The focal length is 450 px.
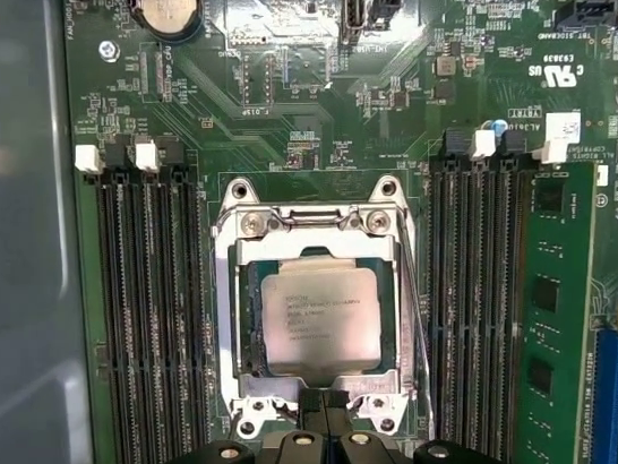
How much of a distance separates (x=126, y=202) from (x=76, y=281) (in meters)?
0.037

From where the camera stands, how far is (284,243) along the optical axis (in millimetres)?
164

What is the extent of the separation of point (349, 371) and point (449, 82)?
114 mm

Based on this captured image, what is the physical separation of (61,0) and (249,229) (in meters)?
0.108

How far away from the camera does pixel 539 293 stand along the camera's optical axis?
0.159m

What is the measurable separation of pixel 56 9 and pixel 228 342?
13.7cm

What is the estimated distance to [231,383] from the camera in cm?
17.4

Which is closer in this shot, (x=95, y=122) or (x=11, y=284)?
(x=11, y=284)

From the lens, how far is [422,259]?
0.172 metres

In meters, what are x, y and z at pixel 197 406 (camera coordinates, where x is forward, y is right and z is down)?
(0.175, -0.044, 0.069)

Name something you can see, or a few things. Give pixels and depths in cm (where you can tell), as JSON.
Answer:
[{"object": "cpu cover", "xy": [391, 298], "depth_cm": 17.0}, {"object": "green motherboard", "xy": [276, 95], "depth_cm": 16.6}, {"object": "wire lever", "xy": [421, 332]}, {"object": "green memory module", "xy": [556, 298], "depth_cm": 15.2}]

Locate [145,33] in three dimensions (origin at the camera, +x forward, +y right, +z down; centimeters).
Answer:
(16.2, -6.0, -7.3)

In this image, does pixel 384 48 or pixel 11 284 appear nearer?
pixel 11 284

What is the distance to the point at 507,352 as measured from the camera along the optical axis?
174 millimetres

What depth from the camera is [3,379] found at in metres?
0.128

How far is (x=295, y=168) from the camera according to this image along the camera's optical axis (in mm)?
169

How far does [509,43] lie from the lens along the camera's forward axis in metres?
0.167
